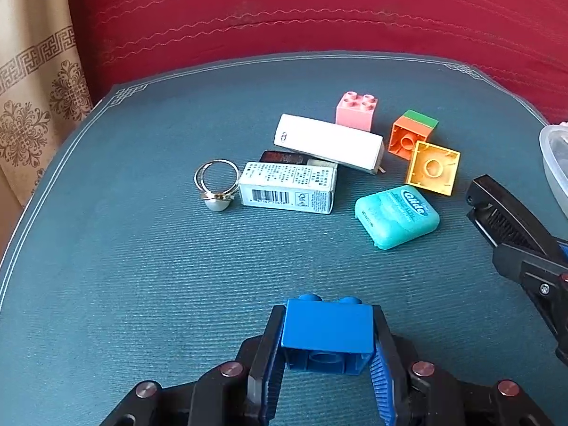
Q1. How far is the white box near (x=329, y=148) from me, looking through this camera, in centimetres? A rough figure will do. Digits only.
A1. 20

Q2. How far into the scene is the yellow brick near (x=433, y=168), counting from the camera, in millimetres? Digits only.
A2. 187

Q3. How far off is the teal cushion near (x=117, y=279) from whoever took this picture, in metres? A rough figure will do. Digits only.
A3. 0.16

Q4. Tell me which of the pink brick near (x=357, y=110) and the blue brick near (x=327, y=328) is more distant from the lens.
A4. pink brick

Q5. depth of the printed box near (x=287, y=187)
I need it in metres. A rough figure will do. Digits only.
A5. 0.19

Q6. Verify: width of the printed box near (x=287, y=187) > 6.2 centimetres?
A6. No

